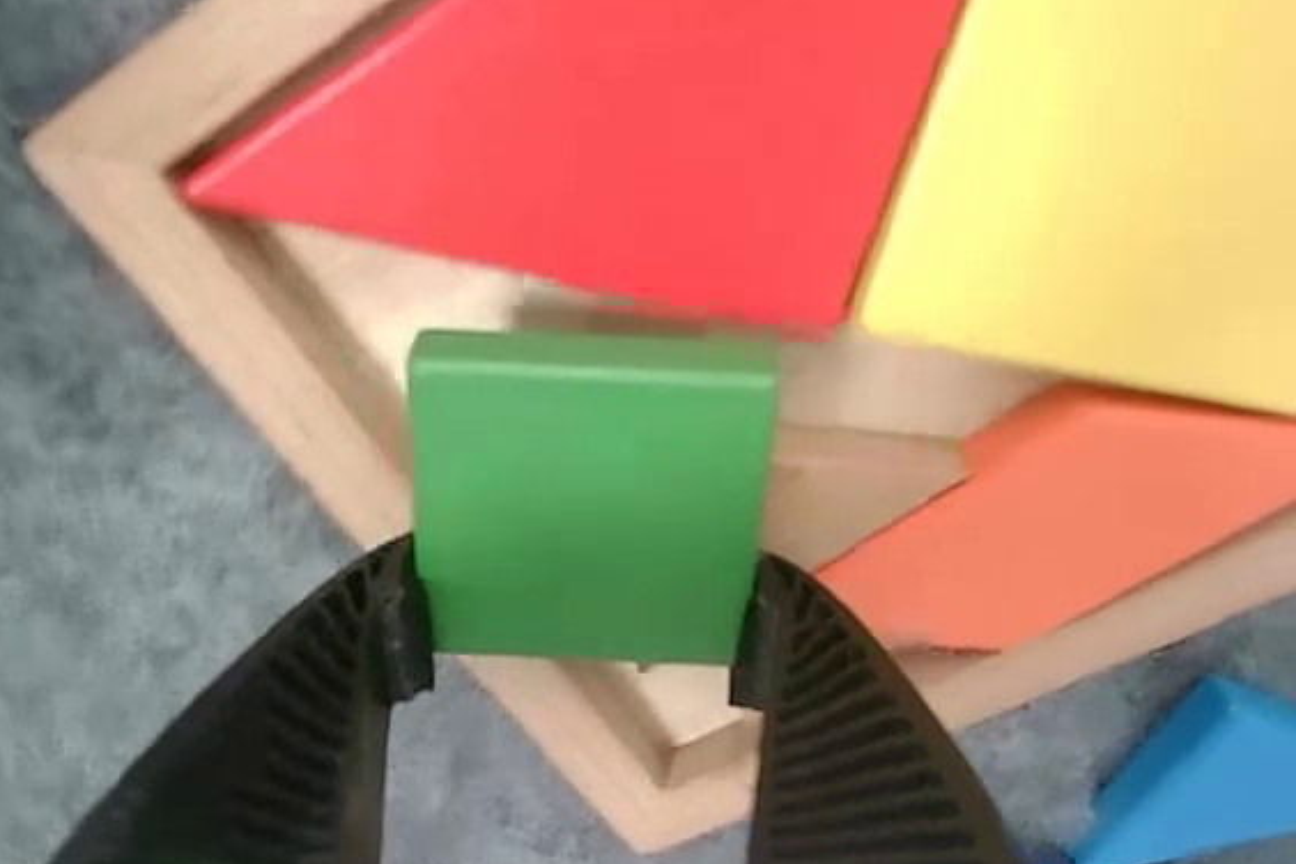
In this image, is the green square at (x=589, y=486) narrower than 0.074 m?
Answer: Yep
